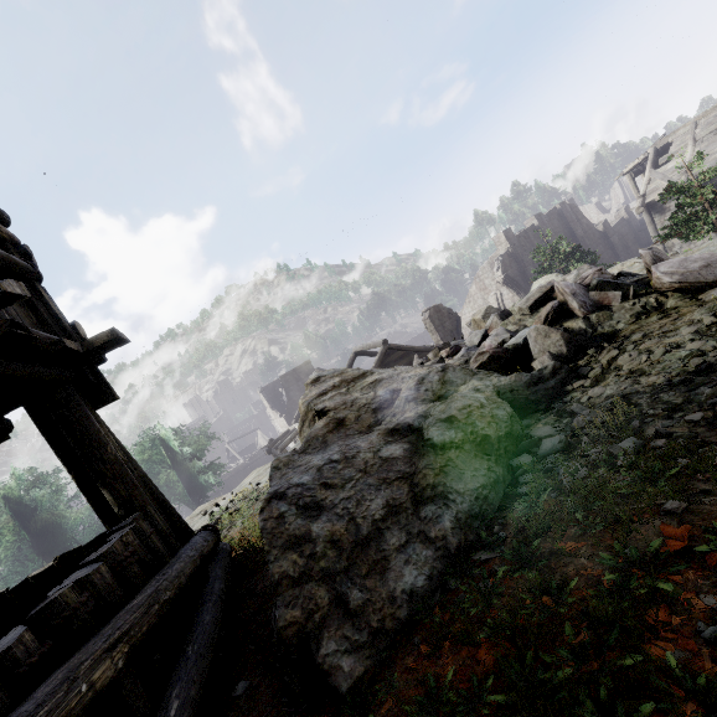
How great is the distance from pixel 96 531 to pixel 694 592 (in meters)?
38.7

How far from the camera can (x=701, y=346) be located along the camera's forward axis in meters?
3.49

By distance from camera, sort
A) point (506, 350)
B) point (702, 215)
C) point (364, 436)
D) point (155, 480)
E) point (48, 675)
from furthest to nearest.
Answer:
point (155, 480) > point (702, 215) > point (506, 350) > point (364, 436) > point (48, 675)

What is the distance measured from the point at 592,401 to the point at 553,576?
2157 mm

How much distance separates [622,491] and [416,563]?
124 cm

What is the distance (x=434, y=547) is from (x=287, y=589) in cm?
95

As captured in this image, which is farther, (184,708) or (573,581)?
(184,708)

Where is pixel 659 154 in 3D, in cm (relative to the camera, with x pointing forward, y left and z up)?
(2934, -2117, 1432)

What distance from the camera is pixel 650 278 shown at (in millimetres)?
5618

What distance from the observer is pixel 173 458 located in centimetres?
3213

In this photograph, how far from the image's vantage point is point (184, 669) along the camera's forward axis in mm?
2336

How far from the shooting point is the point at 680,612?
60.1 inches

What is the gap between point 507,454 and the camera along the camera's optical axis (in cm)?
326

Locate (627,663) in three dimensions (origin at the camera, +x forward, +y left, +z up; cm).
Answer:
(140, -94, -108)

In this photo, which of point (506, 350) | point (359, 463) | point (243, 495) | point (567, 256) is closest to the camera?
point (359, 463)

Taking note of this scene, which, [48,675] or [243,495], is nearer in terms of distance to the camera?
[48,675]

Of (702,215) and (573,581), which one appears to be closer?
(573,581)

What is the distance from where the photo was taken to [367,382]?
541cm

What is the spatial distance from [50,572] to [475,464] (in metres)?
4.48

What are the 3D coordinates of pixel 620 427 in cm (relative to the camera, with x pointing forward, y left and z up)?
(274, -177, -48)

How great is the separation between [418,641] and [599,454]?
165 cm

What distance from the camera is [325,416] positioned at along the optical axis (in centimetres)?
434

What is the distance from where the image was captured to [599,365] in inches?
163
